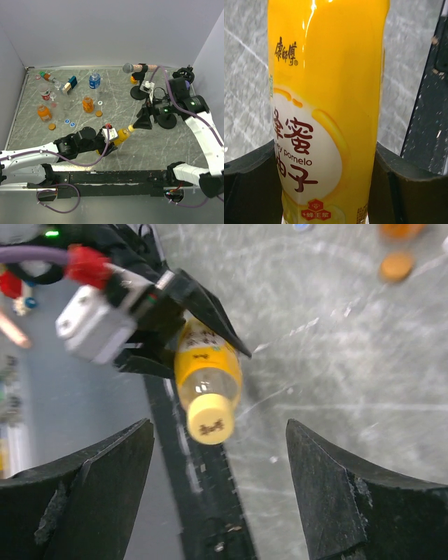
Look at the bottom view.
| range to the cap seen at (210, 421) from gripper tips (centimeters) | 2 |
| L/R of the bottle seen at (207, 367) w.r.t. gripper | left |
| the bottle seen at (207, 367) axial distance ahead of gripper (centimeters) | 6 |
